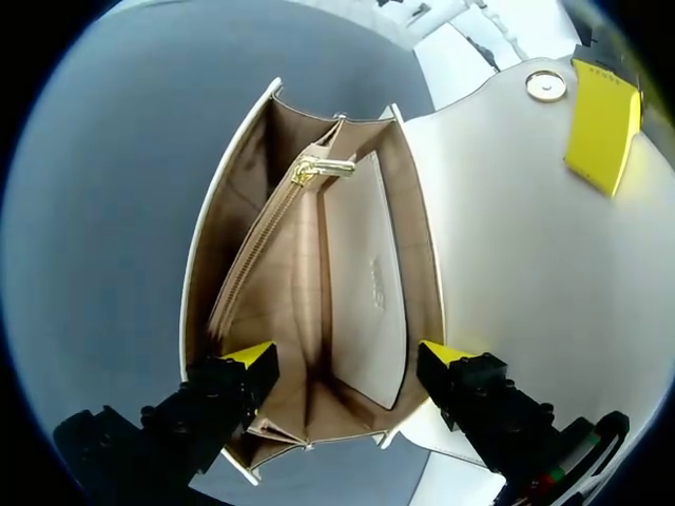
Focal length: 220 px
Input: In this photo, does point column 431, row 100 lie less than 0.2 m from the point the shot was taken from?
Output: No.
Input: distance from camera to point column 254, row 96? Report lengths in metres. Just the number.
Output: 0.177
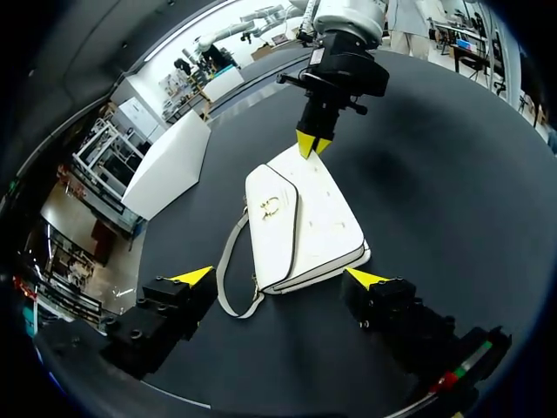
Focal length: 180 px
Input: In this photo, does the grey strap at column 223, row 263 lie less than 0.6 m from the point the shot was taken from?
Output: Yes.
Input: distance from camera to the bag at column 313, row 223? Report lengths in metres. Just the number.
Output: 0.207
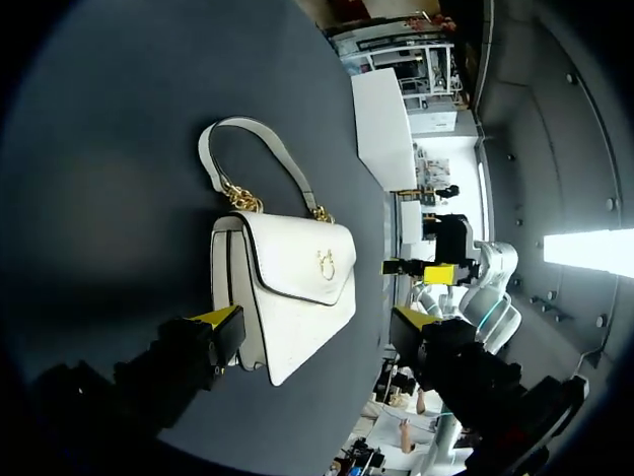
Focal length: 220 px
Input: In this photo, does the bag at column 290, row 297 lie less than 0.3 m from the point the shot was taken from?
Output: Yes.
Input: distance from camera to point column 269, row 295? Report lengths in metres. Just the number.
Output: 0.152
